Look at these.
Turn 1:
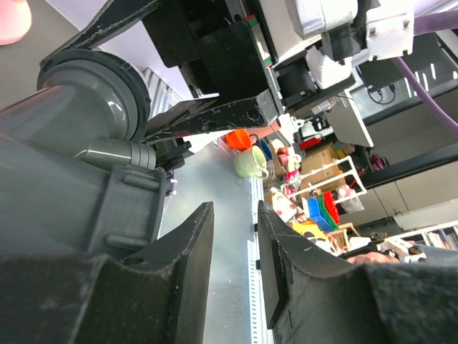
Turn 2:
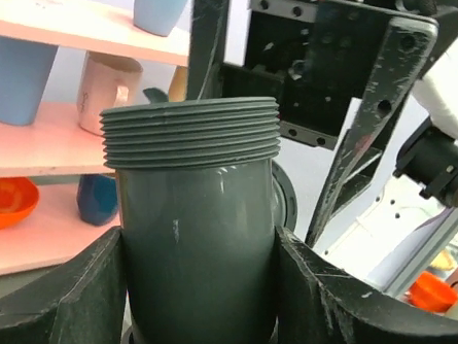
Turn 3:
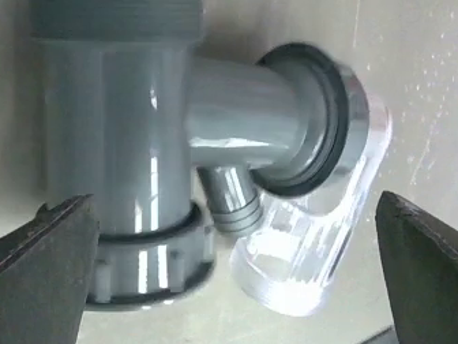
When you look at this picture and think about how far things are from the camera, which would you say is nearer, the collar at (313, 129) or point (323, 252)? the collar at (313, 129)
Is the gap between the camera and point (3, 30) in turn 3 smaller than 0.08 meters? nope
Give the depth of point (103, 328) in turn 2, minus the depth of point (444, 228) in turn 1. -3.10 meters
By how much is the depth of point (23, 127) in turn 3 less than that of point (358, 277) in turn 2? 0.36 meters
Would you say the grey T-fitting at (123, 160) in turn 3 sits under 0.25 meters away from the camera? yep
